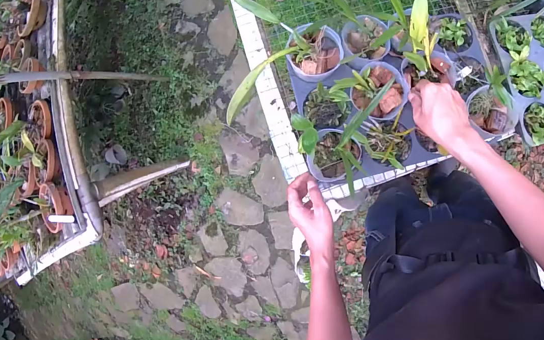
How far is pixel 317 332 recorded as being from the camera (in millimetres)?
445

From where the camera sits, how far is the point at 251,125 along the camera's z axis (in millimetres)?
1352

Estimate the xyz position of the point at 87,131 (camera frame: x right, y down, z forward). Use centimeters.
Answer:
(-101.0, -21.5, 145.3)

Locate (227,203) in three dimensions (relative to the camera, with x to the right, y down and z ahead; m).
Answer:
(-0.210, 0.150, 1.451)

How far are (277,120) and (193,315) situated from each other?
141.5 centimetres

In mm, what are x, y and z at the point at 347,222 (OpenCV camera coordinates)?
(328, 229, 1328)

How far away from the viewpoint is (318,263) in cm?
50.2

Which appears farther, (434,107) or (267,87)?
(267,87)

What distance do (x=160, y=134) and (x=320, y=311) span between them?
1292 millimetres

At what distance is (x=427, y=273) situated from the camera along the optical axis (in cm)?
34.1

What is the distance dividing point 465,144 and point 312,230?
283 mm

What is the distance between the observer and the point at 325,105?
0.594 m

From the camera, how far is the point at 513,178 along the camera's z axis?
31.3cm

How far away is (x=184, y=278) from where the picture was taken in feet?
5.229

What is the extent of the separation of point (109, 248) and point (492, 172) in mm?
1996

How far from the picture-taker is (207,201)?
1486 millimetres

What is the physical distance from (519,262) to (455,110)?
0.239 meters

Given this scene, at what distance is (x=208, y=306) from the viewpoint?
1.598m

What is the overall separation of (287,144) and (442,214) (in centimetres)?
35.6
